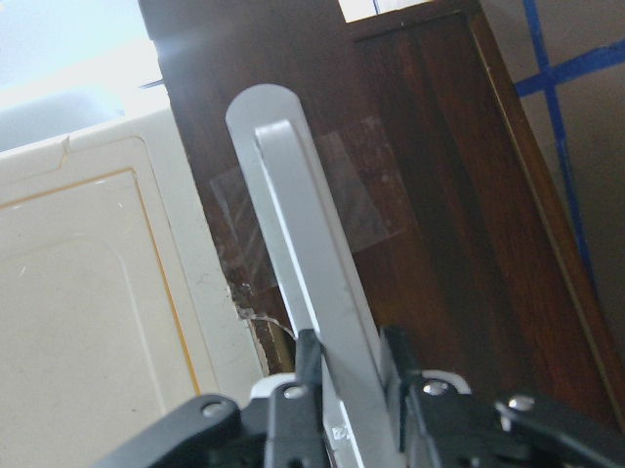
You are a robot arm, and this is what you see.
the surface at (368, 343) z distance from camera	5.9 inches
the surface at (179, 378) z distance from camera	10.5 inches
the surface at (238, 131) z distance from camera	6.4 inches
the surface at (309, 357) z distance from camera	5.2 inches
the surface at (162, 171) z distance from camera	10.9 inches
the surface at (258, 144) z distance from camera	5.9 inches
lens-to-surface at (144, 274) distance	10.7 inches
